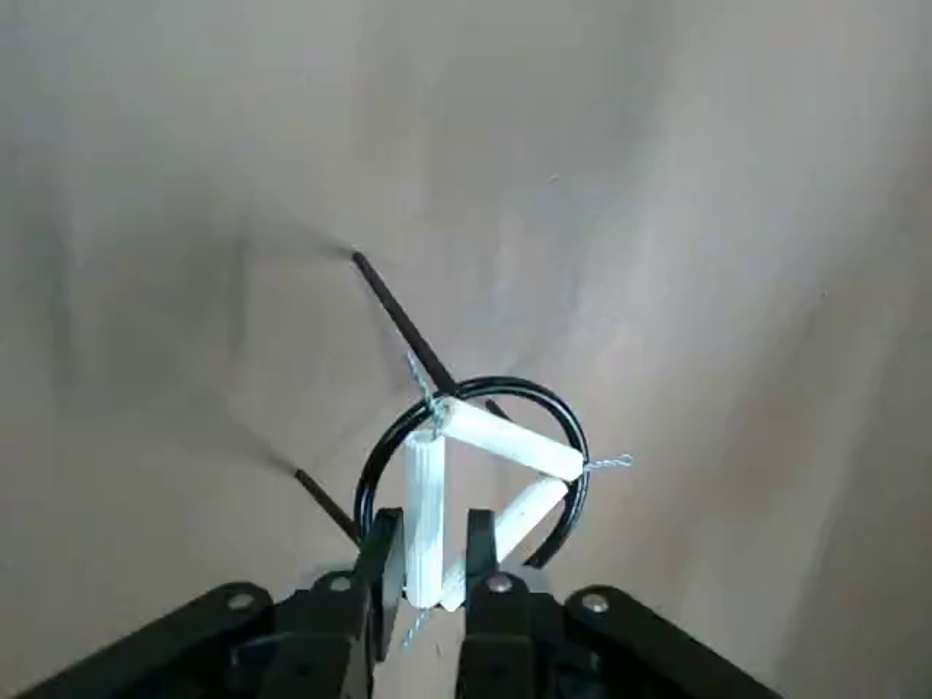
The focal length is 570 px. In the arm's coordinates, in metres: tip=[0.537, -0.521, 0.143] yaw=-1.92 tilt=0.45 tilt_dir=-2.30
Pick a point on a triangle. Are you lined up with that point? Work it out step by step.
Triangle: at (481, 488)
Going straight down, the gripper lands at: (438, 540)
Gap right in the picture: about 0.080 m
Gap up in the picture: about -0.078 m, after correcting for the viewing angle (in raw pixels, the point is above the landing spot)
Picture right, in the arm's axes = (cos(yaw), sin(yaw)) = (cos(-1.92), sin(-1.92)) = (-0.342, -0.940)
Picture up, in the arm's axes = (-sin(yaw), cos(yaw)) = (0.940, -0.342)
Move = gap right * picture right + gap up * picture up = 0.080 * (-0.342, -0.940) + (-0.078) * (0.940, -0.342) = (-0.101, -0.049) m
Target = tip + move = (0.537, -0.521) + (-0.101, -0.049) = (0.436, -0.570) m
Distance to move = sqrt((-0.101)^2 + (-0.049)^2) = 0.112 m
Lined up (within 0.02 m)? 0.112 >= 0.02, so no
